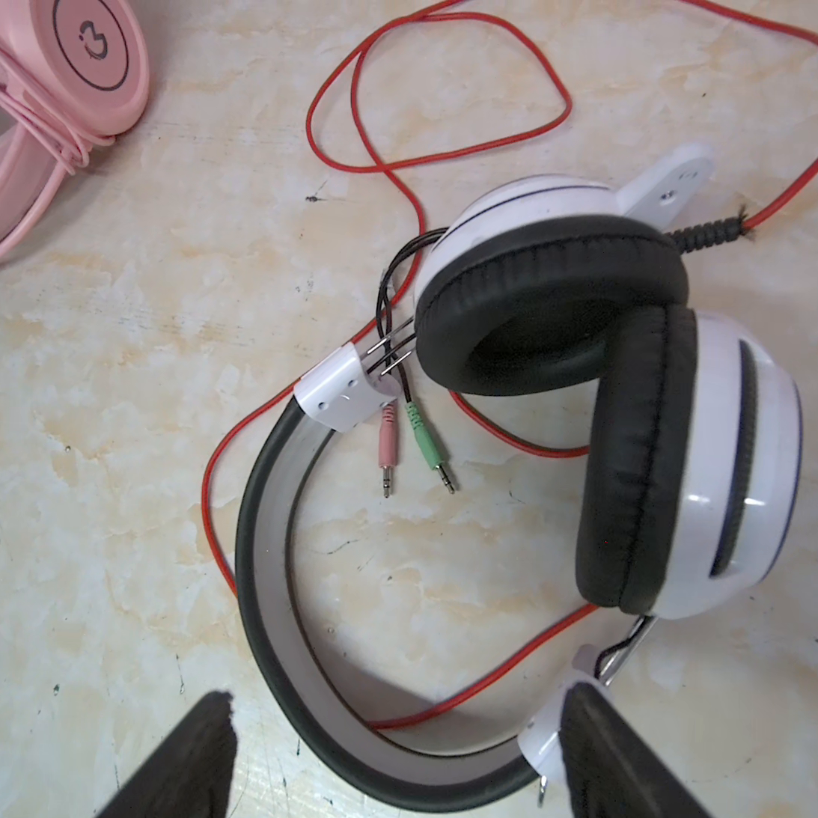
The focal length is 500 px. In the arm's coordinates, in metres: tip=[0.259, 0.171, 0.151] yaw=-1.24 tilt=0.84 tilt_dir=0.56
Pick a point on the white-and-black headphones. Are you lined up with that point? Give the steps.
White-and-black headphones: at (630, 350)
Spot straight below the gripper: (469, 658)
Error right in the image ≈ 0.063 m
Error up in the image ≈ 0.084 m
Image right, in the arm's axes = (cos(yaw), sin(yaw)) = (cos(-1.24), sin(-1.24)) = (0.325, -0.946)
Image up, in the arm's axes = (-sin(yaw), cos(yaw)) = (0.946, 0.325)
Move = error right × image right + error up × image up = 0.063 × (0.325, -0.946) + 0.084 × (0.946, 0.325) = (0.100, -0.032) m
New position = tip + move = (0.259, 0.171) + (0.100, -0.032) = (0.359, 0.139) m
Length of the move = √(0.100² + (-0.032)²) = 0.105 m
Lined up (within 0.02 m)? 0.105 ≥ 0.02, so no
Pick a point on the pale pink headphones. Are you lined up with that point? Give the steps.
Pale pink headphones: at (48, 77)
Spot straight below the gripper: (469, 658)
Error right in the image ≈ -0.230 m
Error up in the image ≈ 0.309 m
Image right, in the arm's axes = (cos(yaw), sin(yaw)) = (cos(-1.24), sin(-1.24)) = (0.325, -0.946)
Image up, in the arm's axes = (-sin(yaw), cos(yaw)) = (0.946, 0.325)
Move = error right × image right + error up × image up = -0.230 × (0.325, -0.946) + 0.309 × (0.946, 0.325) = (0.218, 0.318) m
New position = tip + move = (0.259, 0.171) + (0.218, 0.318) = (0.477, 0.489) m
Length of the move = √(0.218² + 0.318²) = 0.386 m
Lined up (within 0.02 m)? 0.386 ≥ 0.02, so no
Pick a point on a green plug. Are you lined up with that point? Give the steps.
Green plug: at (426, 436)
Spot straight below the gripper: (469, 658)
Error right in the image ≈ -0.015 m
Error up in the image ≈ 0.095 m
Image right, in the arm's axes = (cos(yaw), sin(yaw)) = (cos(-1.24), sin(-1.24)) = (0.325, -0.946)
Image up, in the arm's axes = (-sin(yaw), cos(yaw)) = (0.946, 0.325)
Move = error right × image right + error up × image up = -0.015 × (0.325, -0.946) + 0.095 × (0.946, 0.325) = (0.085, 0.045) m
New position = tip + move = (0.259, 0.171) + (0.085, 0.045) = (0.344, 0.216) m
Length of the move = √(0.085² + 0.045²) = 0.096 m
Lined up (within 0.02 m)? 0.096 ≥ 0.02, so no
